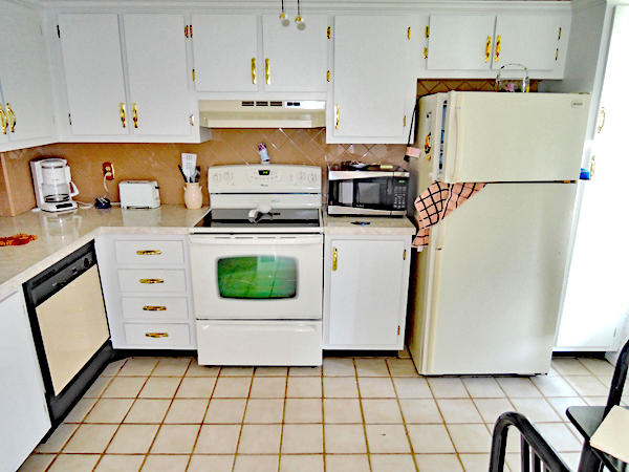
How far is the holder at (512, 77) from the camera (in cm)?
236.5
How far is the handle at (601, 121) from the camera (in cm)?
232.8
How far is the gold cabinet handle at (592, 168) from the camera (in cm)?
239.1
